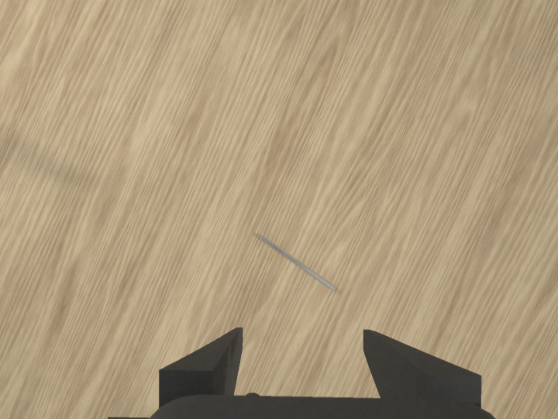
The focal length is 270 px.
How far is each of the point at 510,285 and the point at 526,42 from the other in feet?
0.649

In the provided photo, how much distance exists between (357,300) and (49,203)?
26.8cm

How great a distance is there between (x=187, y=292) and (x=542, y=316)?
0.293 meters

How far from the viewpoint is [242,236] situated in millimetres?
220

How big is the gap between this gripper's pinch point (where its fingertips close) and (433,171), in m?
0.174

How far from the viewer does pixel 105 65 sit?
0.218m

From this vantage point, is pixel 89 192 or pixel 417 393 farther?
pixel 89 192

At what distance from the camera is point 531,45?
21.6 cm

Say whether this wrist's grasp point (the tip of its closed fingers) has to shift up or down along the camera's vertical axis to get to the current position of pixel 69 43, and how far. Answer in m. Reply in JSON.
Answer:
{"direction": "up", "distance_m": 0.196}

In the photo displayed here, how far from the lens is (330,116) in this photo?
218mm

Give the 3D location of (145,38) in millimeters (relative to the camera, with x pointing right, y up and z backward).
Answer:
(-109, 140, -218)

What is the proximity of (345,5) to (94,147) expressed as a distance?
236 mm

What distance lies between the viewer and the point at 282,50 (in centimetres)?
21.7

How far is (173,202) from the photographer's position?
220 mm

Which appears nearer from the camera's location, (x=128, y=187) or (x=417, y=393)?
(x=417, y=393)

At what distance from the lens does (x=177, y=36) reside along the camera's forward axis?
8.56 inches

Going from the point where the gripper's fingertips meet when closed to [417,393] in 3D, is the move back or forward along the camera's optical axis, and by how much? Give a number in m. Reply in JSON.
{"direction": "back", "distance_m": 0.050}

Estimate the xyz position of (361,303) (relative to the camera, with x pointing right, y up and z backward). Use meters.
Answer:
(0.068, -0.078, -0.220)

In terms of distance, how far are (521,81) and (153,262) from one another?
33.6 cm

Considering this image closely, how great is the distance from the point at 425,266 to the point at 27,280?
330 mm

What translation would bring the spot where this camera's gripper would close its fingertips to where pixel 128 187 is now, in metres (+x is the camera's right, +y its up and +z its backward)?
(-0.136, 0.079, -0.095)

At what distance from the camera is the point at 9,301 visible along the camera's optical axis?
22.2 cm

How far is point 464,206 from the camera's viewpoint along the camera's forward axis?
0.218 m

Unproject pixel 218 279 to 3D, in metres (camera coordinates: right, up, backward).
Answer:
(-0.050, -0.058, -0.220)

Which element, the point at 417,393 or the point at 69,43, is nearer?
the point at 417,393
